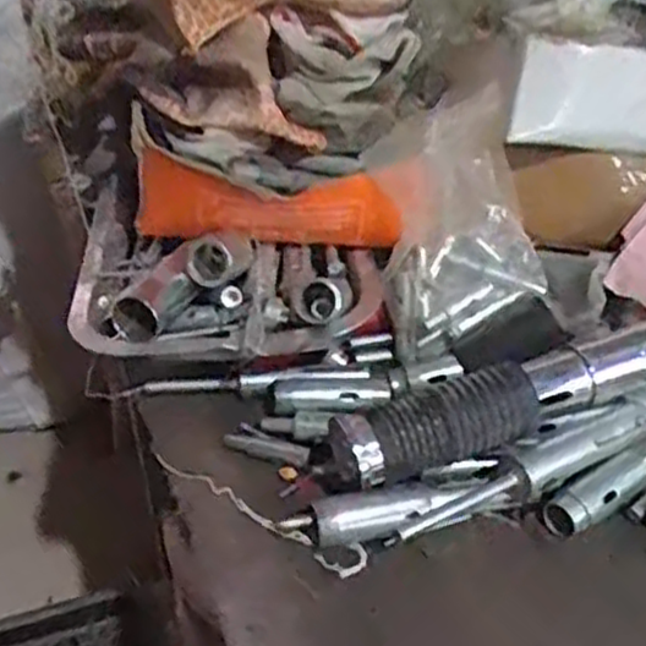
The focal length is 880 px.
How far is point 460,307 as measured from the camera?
0.540 m

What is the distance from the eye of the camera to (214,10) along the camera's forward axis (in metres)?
0.524

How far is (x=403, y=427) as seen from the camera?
44.4 cm

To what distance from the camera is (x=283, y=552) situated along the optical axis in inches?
17.38

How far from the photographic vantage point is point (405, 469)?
44.5 centimetres

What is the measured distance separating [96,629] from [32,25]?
506mm

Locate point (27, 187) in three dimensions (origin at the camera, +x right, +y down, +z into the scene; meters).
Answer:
(-0.342, -0.156, 1.024)

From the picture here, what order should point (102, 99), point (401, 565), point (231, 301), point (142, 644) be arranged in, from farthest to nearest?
point (142, 644) > point (102, 99) > point (231, 301) > point (401, 565)

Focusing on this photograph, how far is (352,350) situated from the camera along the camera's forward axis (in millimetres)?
549

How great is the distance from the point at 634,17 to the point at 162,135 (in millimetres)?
320

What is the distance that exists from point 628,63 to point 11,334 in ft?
2.749

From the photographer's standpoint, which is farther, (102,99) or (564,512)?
(102,99)

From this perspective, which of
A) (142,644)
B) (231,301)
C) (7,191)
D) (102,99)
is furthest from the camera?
(7,191)

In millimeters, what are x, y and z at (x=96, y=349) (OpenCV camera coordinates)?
(-128, 15, 492)

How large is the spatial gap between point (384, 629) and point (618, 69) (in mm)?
384

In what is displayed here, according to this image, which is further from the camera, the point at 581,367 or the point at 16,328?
the point at 16,328

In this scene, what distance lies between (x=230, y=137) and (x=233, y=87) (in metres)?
0.030

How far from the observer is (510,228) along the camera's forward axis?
0.554 m

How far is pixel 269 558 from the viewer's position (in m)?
0.435

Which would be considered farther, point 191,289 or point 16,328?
point 16,328

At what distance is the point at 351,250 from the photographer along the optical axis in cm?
55.8

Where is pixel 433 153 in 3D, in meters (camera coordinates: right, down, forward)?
(0.062, -0.095, 0.511)

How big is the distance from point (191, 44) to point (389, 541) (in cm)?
30.2
